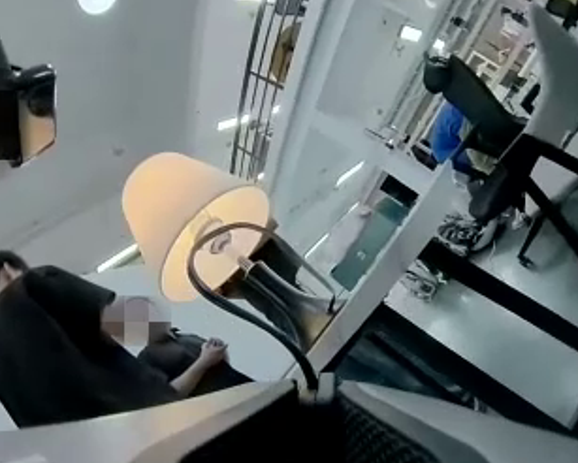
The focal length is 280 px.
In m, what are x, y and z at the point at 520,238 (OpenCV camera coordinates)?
(1.459, 0.035, 1.440)

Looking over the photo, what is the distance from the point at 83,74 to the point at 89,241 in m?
2.924

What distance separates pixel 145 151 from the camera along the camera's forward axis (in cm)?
502.8

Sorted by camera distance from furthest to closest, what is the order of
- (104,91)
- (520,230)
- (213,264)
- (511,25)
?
(104,91) > (511,25) > (520,230) > (213,264)

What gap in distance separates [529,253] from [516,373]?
29.59 inches

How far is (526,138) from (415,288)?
241.7 cm

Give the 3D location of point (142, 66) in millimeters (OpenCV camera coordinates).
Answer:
(-2407, -2624, 4010)

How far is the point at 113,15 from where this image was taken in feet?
10.603

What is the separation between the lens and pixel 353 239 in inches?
27.61

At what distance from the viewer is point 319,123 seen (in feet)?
11.261

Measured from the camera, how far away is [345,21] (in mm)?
2695

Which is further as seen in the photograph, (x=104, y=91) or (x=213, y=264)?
(x=104, y=91)

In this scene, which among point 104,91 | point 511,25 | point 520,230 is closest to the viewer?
point 520,230

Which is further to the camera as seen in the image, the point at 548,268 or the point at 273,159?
the point at 273,159

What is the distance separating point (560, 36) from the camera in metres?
0.422

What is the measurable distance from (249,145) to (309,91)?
5.381 ft

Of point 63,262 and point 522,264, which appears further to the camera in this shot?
point 63,262

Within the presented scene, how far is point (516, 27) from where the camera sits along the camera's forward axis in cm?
189.9

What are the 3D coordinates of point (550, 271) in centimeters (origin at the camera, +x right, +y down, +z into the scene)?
(118.0, 18.2, 95.8)

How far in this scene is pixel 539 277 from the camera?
102.9cm

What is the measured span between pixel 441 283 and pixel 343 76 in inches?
110.75

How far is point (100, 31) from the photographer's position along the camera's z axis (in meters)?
3.249

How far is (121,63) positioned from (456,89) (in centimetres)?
468.5
